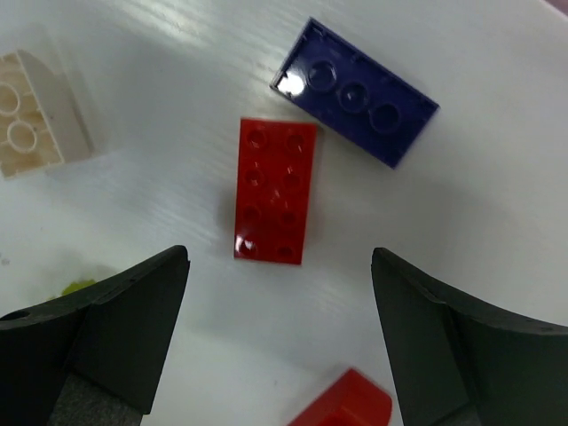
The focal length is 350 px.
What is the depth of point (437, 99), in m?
0.152
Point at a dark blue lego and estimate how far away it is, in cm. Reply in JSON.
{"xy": [355, 91], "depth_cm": 14.5}
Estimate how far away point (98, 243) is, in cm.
18.1
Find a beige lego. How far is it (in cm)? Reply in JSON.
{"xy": [31, 120], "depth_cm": 14.6}
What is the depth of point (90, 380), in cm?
7.9
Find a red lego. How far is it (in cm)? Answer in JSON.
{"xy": [274, 190], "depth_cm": 14.9}
